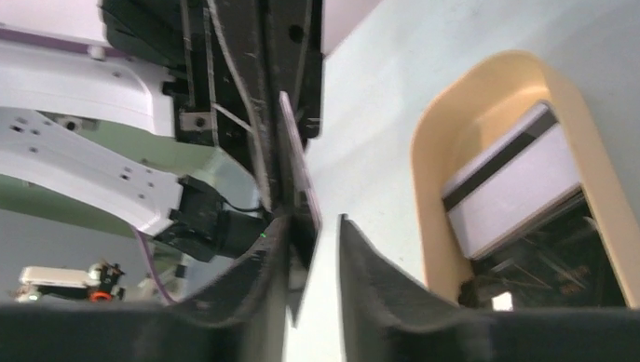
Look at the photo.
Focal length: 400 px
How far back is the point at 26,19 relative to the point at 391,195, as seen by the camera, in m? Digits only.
0.255

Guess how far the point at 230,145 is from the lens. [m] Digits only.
0.210

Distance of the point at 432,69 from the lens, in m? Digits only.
0.356

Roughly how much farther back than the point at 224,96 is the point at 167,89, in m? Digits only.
0.103

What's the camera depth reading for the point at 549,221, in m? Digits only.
0.203

